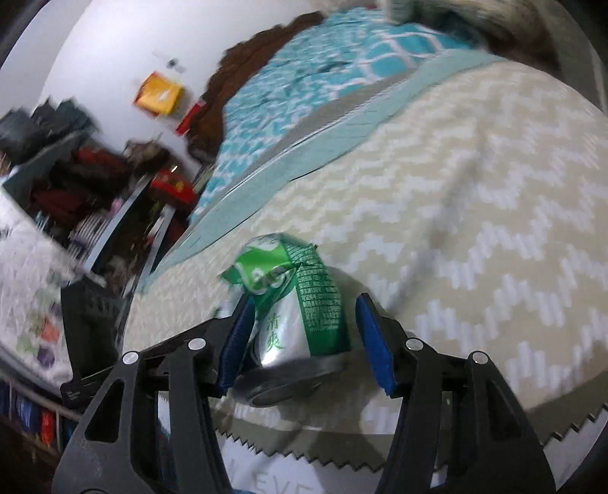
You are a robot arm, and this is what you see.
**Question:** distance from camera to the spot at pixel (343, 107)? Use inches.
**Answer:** 12.3 in

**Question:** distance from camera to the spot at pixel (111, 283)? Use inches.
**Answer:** 44.5 in

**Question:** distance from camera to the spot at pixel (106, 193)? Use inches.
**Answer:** 50.1 in

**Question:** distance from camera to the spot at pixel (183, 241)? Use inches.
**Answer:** 22.7 in

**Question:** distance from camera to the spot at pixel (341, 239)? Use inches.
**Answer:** 7.1 in

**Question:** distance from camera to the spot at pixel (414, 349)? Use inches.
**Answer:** 2.8 in

